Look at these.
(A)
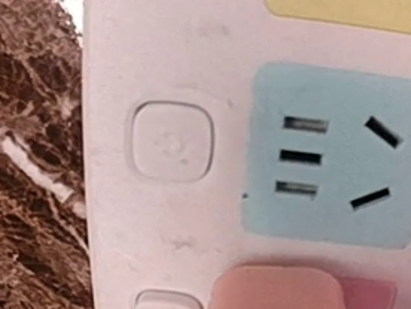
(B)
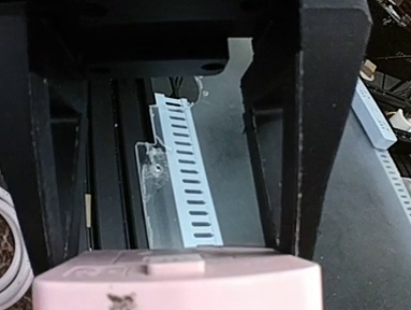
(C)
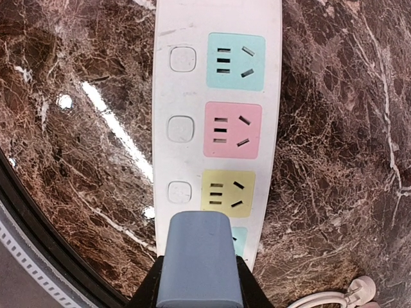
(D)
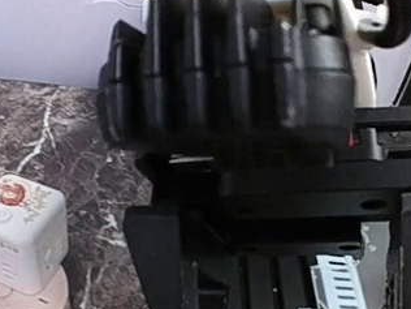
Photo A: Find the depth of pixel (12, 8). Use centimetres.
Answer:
Around 11.9 cm.
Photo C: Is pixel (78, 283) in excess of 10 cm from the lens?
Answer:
Yes.
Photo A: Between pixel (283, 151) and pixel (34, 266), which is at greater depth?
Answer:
Pixel (34, 266).
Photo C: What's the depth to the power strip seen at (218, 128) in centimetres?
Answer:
Around 13.0 cm.
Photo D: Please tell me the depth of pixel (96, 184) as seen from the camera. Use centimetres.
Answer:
Around 45.1 cm.
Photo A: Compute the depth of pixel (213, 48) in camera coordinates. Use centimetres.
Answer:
Around 8.6 cm.
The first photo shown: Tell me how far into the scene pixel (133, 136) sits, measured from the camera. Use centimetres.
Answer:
Around 9.5 cm.
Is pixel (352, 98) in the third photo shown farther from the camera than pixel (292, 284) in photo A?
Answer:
Yes.
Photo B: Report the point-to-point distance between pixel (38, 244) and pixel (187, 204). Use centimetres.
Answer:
Around 24.4 cm.
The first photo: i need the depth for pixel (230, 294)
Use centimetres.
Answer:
Around 9.3 cm.
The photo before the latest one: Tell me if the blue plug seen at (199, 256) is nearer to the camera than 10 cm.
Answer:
Yes.
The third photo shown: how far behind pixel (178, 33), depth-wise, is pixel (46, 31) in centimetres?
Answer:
Around 2.5 cm.
